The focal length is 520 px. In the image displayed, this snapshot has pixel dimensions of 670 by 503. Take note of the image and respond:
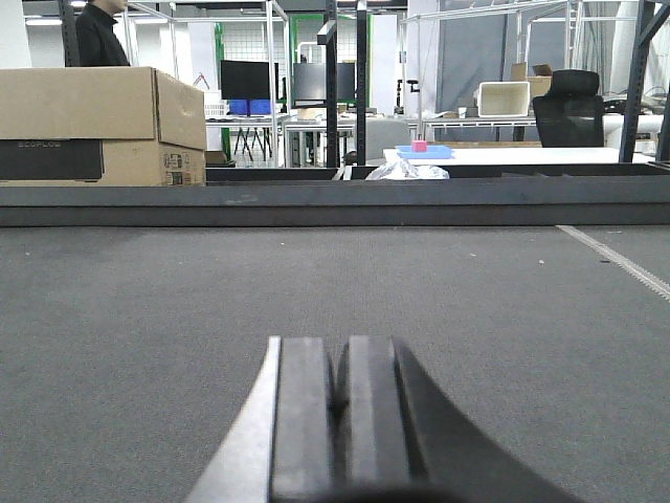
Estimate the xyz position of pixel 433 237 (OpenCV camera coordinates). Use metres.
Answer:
(0.164, 0.004, 0.858)

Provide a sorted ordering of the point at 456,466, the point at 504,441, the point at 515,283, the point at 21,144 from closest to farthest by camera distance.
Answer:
the point at 456,466, the point at 504,441, the point at 515,283, the point at 21,144

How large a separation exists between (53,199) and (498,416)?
867 mm

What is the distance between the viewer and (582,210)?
906 mm

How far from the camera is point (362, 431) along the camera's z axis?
0.084 meters

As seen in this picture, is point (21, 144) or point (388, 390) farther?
point (21, 144)

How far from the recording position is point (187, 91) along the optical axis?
1.064 meters

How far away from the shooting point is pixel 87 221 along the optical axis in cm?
96.4

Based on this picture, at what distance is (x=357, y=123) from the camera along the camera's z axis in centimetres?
187.9

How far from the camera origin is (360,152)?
190.8 cm

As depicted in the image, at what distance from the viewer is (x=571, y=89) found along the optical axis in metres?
2.670

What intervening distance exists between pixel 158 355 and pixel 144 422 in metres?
0.109

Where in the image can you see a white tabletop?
(523, 157)

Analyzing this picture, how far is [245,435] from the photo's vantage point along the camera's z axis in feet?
0.283

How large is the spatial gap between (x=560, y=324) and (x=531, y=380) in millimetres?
129

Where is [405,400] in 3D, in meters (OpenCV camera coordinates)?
(0.012, 0.029, 0.090)

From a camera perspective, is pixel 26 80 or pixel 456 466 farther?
pixel 26 80

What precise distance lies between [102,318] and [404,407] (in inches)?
21.97
